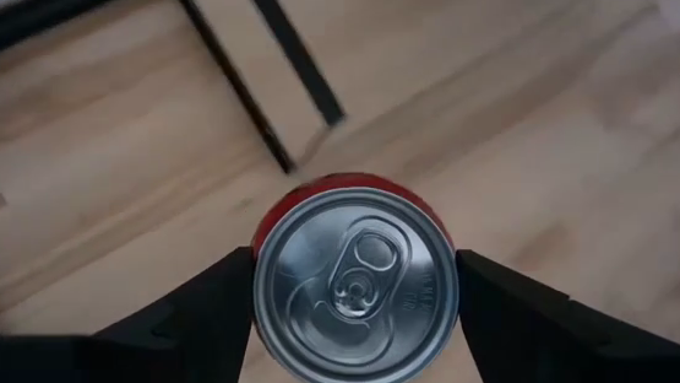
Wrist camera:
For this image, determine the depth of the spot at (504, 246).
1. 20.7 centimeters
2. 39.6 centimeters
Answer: 2
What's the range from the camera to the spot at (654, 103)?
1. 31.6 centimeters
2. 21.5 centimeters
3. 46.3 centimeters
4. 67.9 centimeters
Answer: 3
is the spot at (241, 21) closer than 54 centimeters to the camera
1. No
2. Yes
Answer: 2
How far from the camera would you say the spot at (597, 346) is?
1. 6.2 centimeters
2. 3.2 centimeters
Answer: 1
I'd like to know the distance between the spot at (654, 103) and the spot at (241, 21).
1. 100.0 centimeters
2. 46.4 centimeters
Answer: 2
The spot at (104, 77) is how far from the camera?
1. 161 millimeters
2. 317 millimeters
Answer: 2
